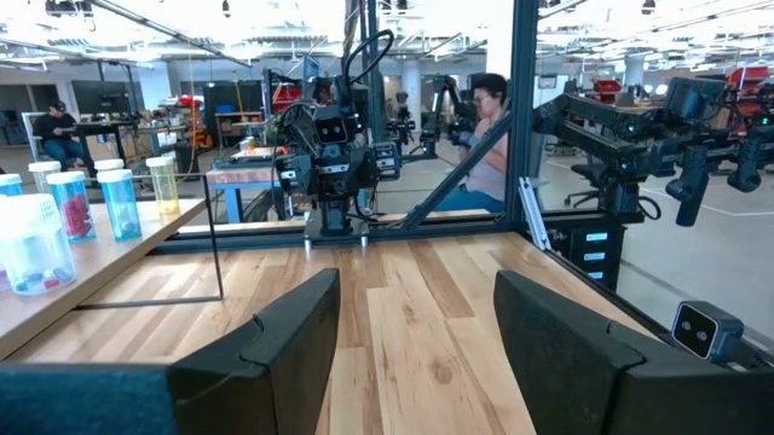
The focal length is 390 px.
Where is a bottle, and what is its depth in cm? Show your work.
Position in the image: (68, 181)
Endpoints: (65, 172), (77, 240)
Size in pixels = √((77 - 65)² + (240 - 172)²) = 69 px
Actual size ≈ 6.2 cm
Depth = focal length × actual size / size in pixels = 390 × 6.2 / 69 = 35.0 cm
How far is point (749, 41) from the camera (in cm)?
374.1
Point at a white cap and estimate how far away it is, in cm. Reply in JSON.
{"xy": [114, 175], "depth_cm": 34.4}
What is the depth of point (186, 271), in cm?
64.9
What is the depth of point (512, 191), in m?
0.772
